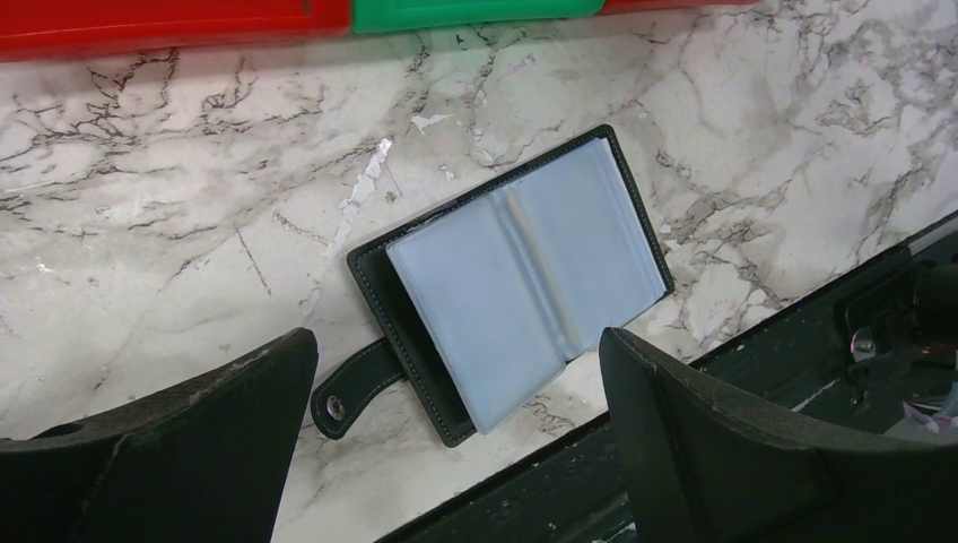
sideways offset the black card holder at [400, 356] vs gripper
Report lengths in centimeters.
Left 3cm.

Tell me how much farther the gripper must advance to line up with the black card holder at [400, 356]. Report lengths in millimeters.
Around 32mm.

